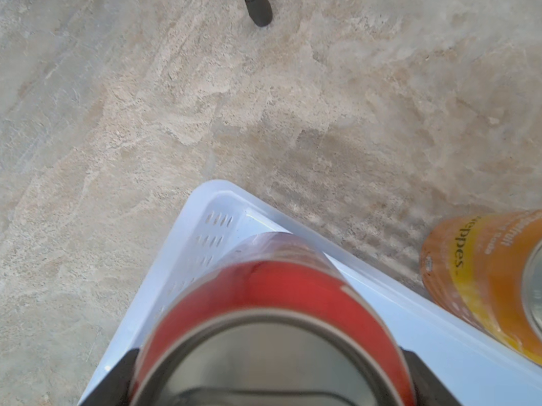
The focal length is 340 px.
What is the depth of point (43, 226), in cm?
29.6
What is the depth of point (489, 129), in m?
0.263
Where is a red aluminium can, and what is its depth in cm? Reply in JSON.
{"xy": [274, 370], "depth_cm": 6.5}
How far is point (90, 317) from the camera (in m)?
0.279
